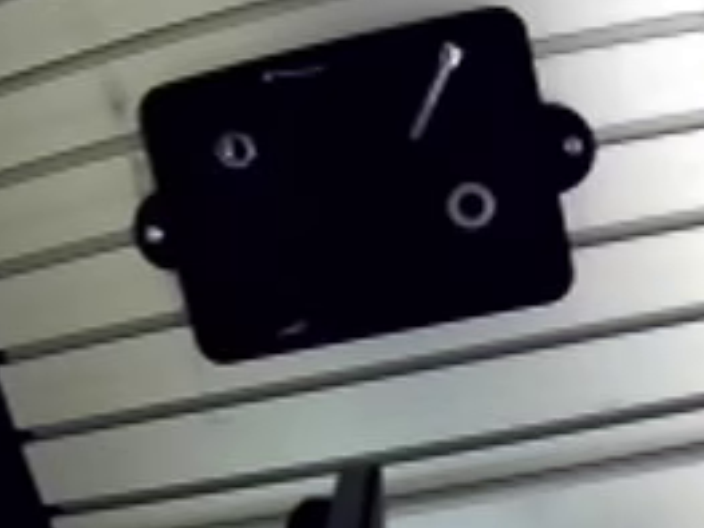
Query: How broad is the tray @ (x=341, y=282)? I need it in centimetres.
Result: 15.0 cm.
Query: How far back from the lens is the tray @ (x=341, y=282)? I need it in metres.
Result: 0.525 m.
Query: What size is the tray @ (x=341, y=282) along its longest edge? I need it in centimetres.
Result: 24.2 cm.
